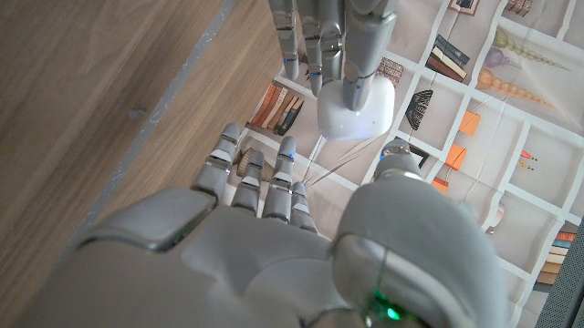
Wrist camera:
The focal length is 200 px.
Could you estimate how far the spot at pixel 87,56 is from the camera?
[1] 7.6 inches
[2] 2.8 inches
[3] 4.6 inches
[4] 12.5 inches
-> 1
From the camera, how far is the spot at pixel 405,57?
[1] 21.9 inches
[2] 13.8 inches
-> 1
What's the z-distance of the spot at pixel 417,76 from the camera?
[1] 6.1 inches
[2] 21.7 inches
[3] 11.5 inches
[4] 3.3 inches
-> 2
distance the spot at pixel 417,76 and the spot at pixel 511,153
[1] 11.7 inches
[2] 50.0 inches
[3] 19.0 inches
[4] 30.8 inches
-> 1
